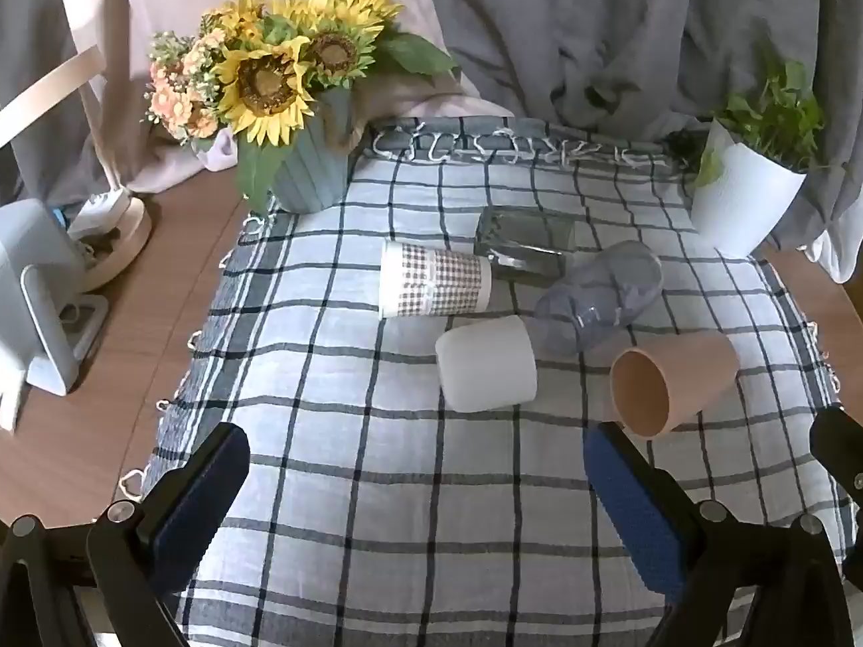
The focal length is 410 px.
Swiping on a touchscreen showing this image from the tan paper cup seen at (x=670, y=379) straight over to the patterned paper cup seen at (x=422, y=280), would the swipe go left or right? -> Left
Scanning sideways across the image, starting from which edge, left or right, would the tan paper cup seen at (x=670, y=379) turn up sooner? -> Right
After applying np.flipud to the image, which would appear lower, the tan paper cup seen at (x=670, y=379) or the patterned paper cup seen at (x=422, y=280)? -> The patterned paper cup
